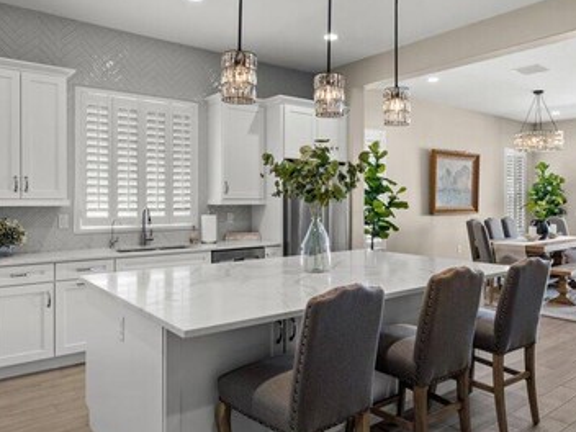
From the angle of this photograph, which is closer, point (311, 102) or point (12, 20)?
point (12, 20)

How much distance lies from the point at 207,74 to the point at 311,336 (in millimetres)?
4136

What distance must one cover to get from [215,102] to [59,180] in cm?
171

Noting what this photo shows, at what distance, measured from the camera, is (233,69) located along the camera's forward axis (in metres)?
2.77

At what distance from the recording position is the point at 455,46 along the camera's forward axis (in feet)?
15.0

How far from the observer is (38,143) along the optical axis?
410cm

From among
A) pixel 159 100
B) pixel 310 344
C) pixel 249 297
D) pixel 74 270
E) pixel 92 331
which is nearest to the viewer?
pixel 310 344

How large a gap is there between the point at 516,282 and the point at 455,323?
0.54m

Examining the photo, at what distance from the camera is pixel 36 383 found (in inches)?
150

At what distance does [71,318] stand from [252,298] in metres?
2.40

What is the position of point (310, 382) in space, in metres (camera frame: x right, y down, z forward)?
(0.09, 0.60, 1.82)

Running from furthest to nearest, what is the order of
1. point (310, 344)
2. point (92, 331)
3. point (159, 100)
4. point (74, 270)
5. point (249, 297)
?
point (159, 100) > point (74, 270) > point (92, 331) > point (249, 297) > point (310, 344)

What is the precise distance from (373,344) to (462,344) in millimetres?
668

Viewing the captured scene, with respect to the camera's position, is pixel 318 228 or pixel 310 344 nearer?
pixel 310 344

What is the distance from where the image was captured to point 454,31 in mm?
4578

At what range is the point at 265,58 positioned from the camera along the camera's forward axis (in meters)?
5.64

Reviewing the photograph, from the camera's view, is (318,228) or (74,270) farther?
(74,270)

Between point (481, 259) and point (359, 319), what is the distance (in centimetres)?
566

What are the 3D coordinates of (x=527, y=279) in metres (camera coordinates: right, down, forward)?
(1.32, 0.34, 2.66)

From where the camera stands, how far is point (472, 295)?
237 cm

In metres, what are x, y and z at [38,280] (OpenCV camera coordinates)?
(-1.91, 0.49, 3.91)

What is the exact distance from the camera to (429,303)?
2.21 m

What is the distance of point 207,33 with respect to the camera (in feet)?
15.7
